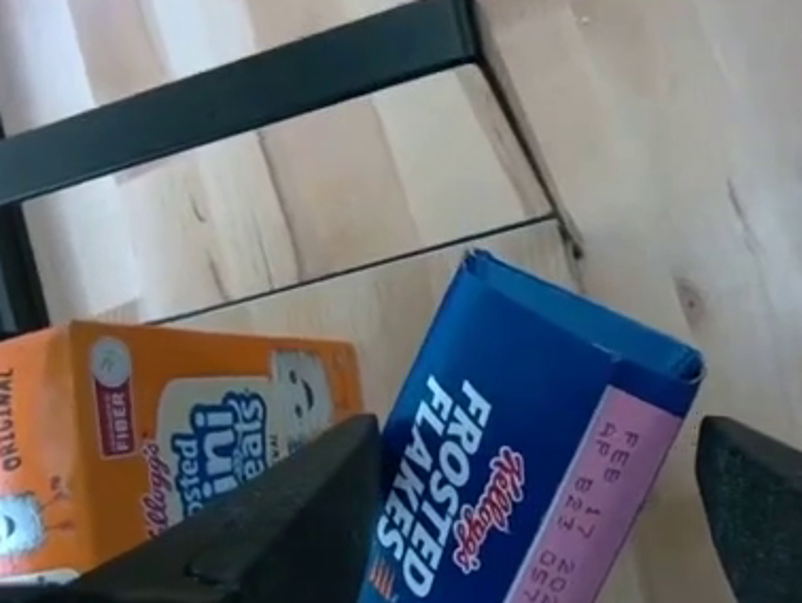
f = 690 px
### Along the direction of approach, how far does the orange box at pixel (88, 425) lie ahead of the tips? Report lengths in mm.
13 millimeters.

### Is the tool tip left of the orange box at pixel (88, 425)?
Nope.

